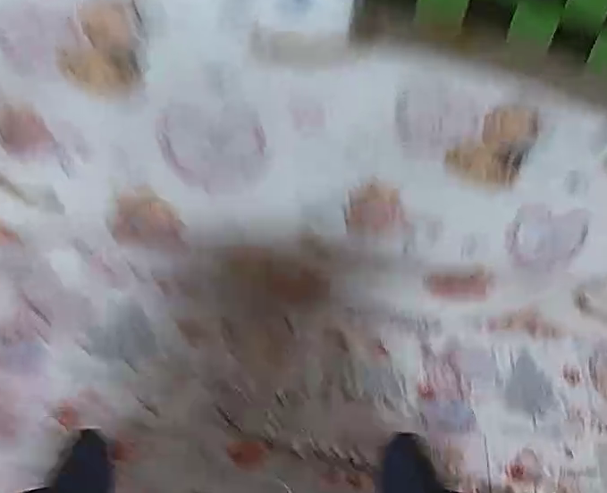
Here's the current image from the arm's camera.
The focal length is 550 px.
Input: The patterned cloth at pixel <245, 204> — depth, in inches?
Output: 7.6 inches
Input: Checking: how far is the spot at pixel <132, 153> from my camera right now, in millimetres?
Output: 181 millimetres
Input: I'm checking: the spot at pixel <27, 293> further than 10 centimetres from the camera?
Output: yes
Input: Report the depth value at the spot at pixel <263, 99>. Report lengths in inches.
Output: 6.6 inches
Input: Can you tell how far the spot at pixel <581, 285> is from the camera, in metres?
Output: 0.216 metres
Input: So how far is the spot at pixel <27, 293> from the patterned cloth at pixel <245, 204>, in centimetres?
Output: 10.3 centimetres
